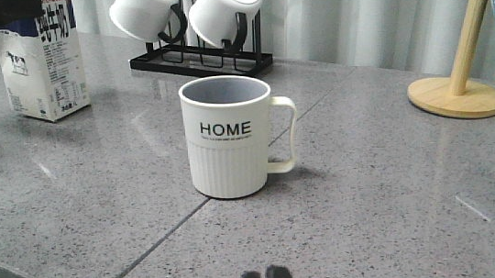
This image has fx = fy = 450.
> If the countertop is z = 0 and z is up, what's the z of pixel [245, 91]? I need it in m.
0.084
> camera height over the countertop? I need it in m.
0.232
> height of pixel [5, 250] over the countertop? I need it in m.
0.000
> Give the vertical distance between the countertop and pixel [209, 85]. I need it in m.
0.091
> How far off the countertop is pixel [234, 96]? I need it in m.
0.078
